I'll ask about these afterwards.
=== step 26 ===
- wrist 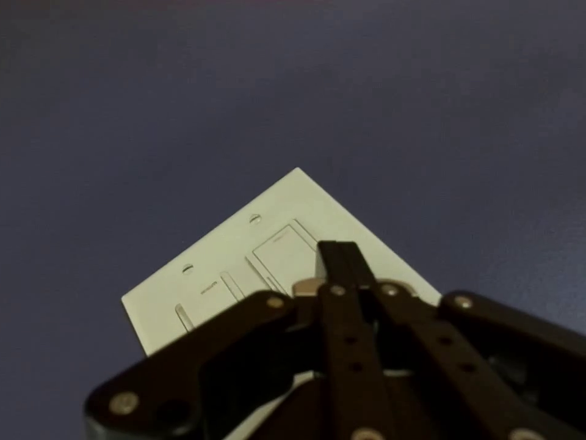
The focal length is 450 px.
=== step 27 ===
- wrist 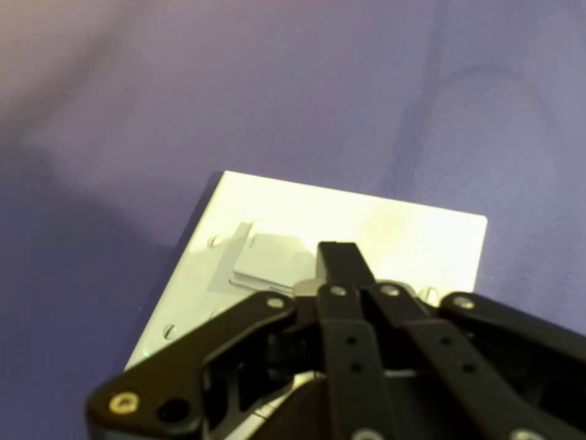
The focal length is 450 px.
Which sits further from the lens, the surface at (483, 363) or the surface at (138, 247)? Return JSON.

{"result": "surface at (138, 247)"}

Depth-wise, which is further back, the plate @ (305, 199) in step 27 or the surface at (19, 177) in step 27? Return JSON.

{"result": "surface at (19, 177) in step 27"}

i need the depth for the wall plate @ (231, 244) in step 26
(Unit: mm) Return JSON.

{"result_mm": 246}

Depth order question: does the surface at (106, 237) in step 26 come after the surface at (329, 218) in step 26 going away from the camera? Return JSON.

{"result": true}

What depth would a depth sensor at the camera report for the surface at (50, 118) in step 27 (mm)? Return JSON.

{"result_mm": 292}

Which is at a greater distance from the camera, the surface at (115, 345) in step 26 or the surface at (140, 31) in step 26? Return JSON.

{"result": "surface at (140, 31) in step 26"}

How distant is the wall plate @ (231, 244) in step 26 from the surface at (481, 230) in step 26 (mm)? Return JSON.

{"result_mm": 125}

